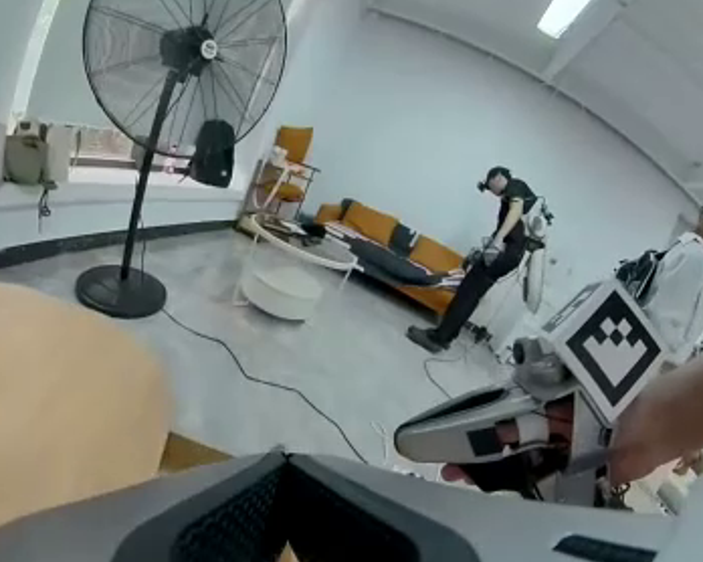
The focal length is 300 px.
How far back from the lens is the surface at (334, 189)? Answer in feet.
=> 10.6
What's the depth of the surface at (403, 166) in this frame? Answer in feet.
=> 10.2
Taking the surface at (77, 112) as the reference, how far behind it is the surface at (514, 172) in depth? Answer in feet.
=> 6.6
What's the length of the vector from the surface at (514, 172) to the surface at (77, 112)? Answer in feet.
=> 11.6
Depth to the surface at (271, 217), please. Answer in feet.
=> 5.3
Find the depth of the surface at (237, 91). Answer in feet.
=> 3.2
